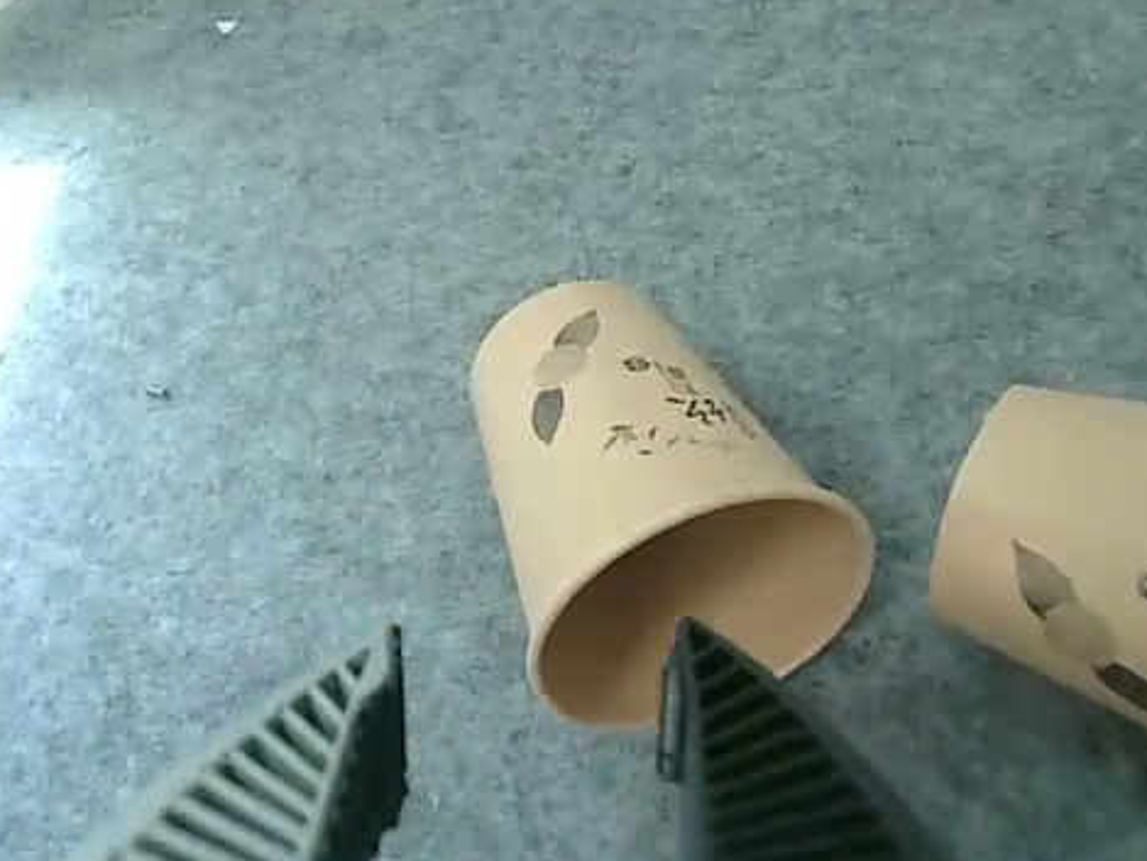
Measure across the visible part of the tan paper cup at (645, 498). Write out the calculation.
Actual span: about 6.4 cm
Edges: (526, 617), (743, 401)
Span in the image = sqrt((743 - 526)^2 + (617 - 401)^2) = 306 px
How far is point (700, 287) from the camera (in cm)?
31.2
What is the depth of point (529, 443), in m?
0.233
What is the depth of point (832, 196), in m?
0.316
